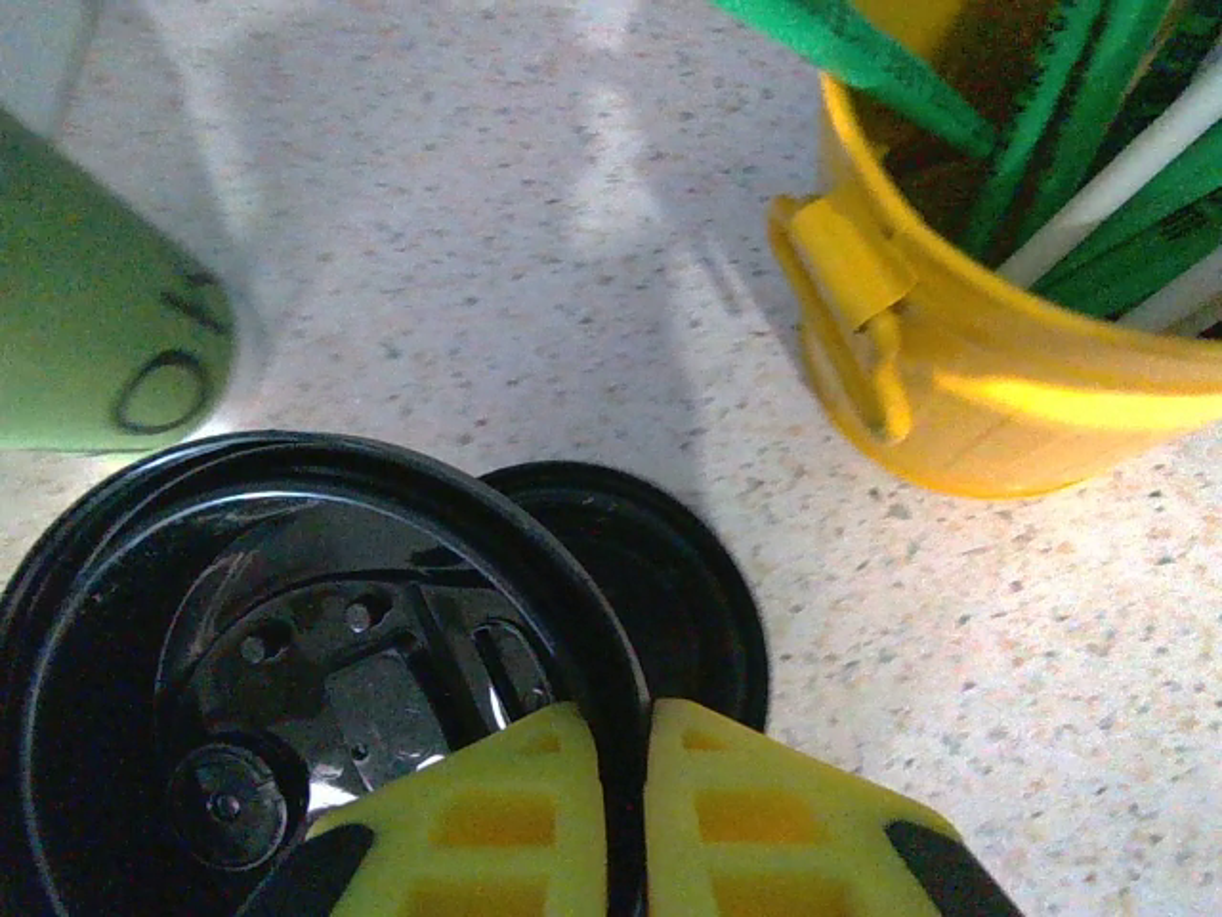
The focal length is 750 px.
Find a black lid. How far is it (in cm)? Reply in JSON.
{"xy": [669, 577], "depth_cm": 15.8}
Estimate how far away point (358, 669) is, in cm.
10.1
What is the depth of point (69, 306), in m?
0.162
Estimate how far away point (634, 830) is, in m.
0.082
